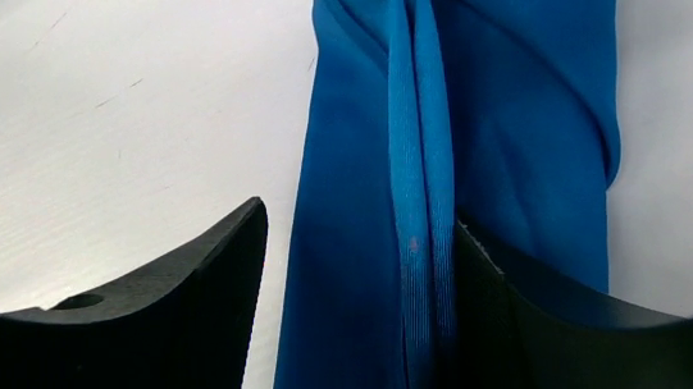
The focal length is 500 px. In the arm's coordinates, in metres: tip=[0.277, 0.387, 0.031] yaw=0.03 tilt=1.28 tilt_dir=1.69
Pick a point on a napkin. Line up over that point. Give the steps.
Napkin: at (509, 39)
Going straight down, the gripper lands at: (358, 222)
Gap right in the image ≈ 0.053 m
Gap up in the image ≈ 0.053 m
Image right, in the arm's axes = (cos(yaw), sin(yaw)) = (cos(0.03), sin(0.03)) = (1.000, 0.030)
Image up, in the arm's axes = (-sin(yaw), cos(yaw)) = (-0.030, 1.000)
Move = gap right * image right + gap up * image up = 0.053 * (1.000, 0.030) + 0.053 * (-0.030, 1.000) = (0.051, 0.055) m
New position = tip + move = (0.277, 0.387) + (0.051, 0.055) = (0.328, 0.442) m
Distance to move = sqrt(0.051^2 + 0.055^2) = 0.075 m
Already lined up (within 0.02 m)? 0.075 >= 0.02, so no
